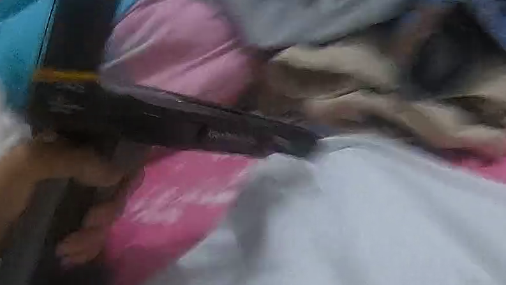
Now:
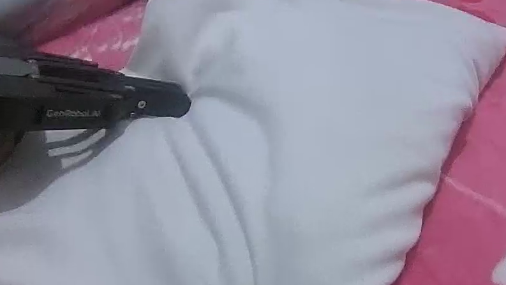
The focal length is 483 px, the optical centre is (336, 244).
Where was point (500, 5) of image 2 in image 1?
out of view
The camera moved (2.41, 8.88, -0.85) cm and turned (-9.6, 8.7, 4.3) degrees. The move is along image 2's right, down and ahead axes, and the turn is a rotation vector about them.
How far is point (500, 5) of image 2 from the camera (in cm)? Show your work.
Same point in image 1: out of view, so can't triangulate
Depth ≈ 41.2 cm
